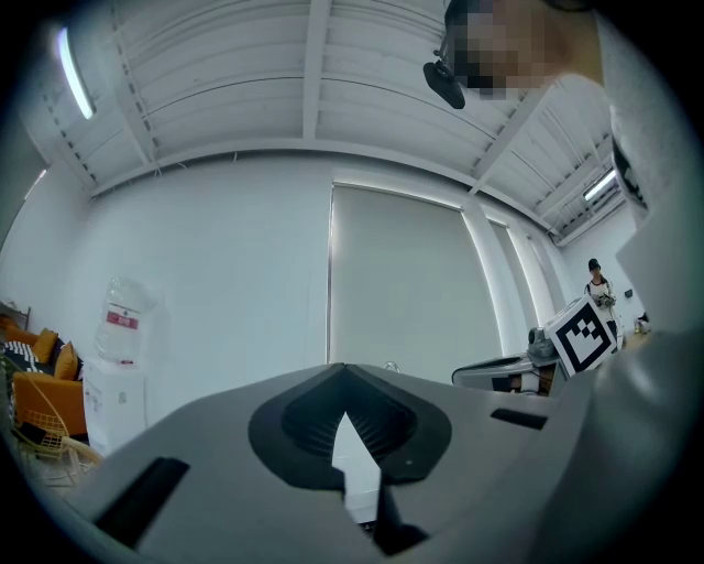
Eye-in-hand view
The z-distance from the camera to the spot at pixel <262, 212> is 1.036 metres.
Out of the spot at pixel <226, 203> and the spot at pixel <426, 218>, the one further from the camera is the spot at pixel <426, 218>.
In camera coordinates, the spot at pixel <314, 212> has a depth of 1.104 metres.
The depth of the spot at pixel <233, 203> is 1.033 metres.
Depth-wise, of the spot at pixel <282, 321> and the spot at pixel <288, 141>, the nearer is the spot at pixel <282, 321>.
